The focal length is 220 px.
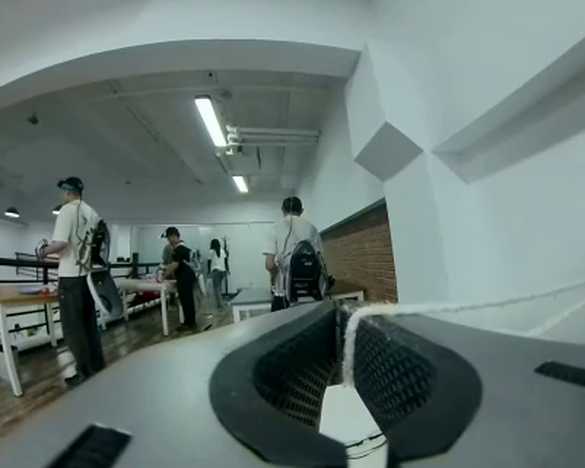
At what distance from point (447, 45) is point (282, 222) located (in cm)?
162.1

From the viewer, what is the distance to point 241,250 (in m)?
5.694

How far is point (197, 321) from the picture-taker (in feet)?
13.437

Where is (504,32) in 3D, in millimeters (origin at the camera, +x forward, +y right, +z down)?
(289, 603, -575)

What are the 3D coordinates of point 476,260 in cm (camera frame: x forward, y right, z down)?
(72.1, 73.7, 13.9)

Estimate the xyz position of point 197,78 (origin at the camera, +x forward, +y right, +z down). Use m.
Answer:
(2.438, -1.350, -1.991)

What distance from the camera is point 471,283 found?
2.329 feet

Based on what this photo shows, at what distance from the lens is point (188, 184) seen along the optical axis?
18.645 ft

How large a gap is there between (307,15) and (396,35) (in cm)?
55.0

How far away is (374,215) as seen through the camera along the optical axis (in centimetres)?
181.0

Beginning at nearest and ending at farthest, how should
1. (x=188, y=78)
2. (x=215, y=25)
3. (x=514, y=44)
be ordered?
(x=514, y=44), (x=215, y=25), (x=188, y=78)

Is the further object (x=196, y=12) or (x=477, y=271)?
(x=196, y=12)

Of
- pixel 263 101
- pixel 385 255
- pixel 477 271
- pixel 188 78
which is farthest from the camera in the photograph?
pixel 263 101

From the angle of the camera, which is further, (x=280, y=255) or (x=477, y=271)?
(x=280, y=255)

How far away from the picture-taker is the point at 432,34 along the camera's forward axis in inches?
22.84

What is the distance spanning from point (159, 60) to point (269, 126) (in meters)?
2.808

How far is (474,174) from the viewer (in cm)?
70.5

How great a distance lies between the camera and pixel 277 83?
2.434m

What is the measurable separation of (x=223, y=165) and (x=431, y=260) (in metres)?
4.128

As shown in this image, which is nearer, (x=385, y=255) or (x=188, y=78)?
(x=385, y=255)

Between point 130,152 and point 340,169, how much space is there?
497.5 cm

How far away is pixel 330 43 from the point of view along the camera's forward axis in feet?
2.972

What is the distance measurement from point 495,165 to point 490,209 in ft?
0.582
